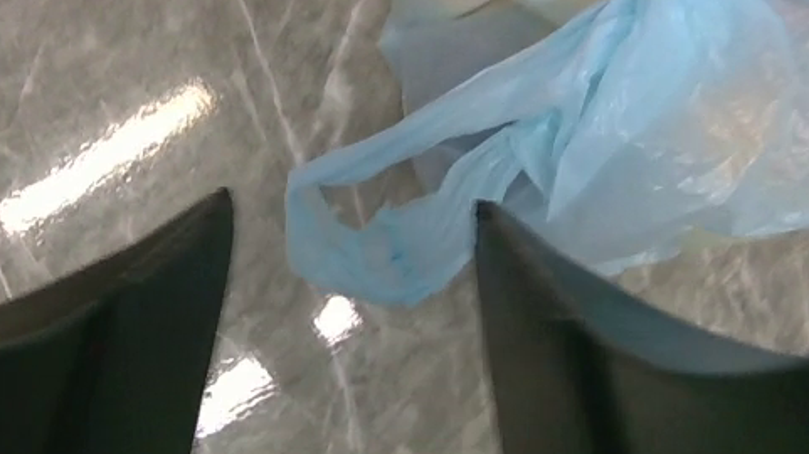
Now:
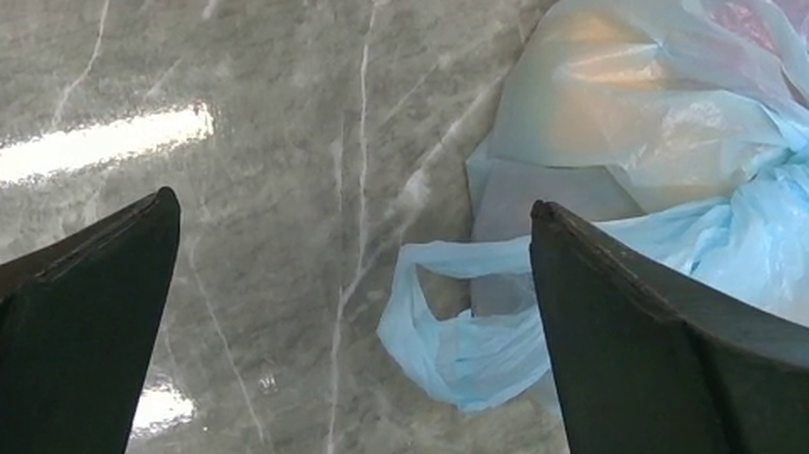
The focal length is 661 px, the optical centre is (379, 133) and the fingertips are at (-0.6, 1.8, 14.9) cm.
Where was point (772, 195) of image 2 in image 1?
out of view
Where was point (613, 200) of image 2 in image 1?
[524, 26]
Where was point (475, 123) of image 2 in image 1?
[375, 2]
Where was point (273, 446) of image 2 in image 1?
[283, 389]
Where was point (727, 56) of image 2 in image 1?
out of view
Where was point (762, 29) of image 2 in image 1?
out of view
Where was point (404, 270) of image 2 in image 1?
[294, 196]
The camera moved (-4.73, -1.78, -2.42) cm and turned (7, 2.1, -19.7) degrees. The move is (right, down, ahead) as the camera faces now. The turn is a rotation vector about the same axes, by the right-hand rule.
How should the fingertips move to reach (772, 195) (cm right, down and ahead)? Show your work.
Same point in image 1: out of view, so can't triangulate
Depth by eye ≈ 23.3 cm
Right of the camera = (x − centre x) × depth / focal length = (772 − 379) × 23.3 / 661 = 13.9 cm
Down from the camera = (y − centre y) × depth / focal length = (195 − 133) × 23.3 / 661 = 2.2 cm
From the fingertips = (right, down, depth) − fingertips = (13.9, 2.2, 23.3) − (-0.6, 1.8, 14.9) = (14.5, 0.4, 8.4) cm
Between the fingers? no
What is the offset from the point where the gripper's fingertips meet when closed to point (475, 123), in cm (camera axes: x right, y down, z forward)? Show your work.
Same point in image 1: (375, 2)
Lens distortion: small
Corrected for the turn = (375, 2) rotated by (-7, -2.1, 19.7) degrees = (382, 85)
Disparity in x = 382 − 475 = -93 px
Pixels from centre = 382 − 379 = 3 px
Depth = (focal length × move right − pixels from centre × move ahead) / disparity = (661 × (-4.73) − 3 × (-2.42)) / (-93) = (-3126.53 − (-7.26)) / (-93) = -3119.27 / (-93) = 33.5 cm
Right of the camera = (x − centre x) × depth / focal length = (475 − 379) × 33.5 / 661 = 4.9 cm
Down from the camera = (y − centre y) × depth / focal length = (123 − 133) × 33.5 / 661 = -0.5 cm
From the fingertips = (right, down, depth) − fingertips = (4.9, -0.5, 33.5) − (-0.6, 1.8, 14.9) = (5.5, -2.3, 18.6) cm
Between the fingers? no
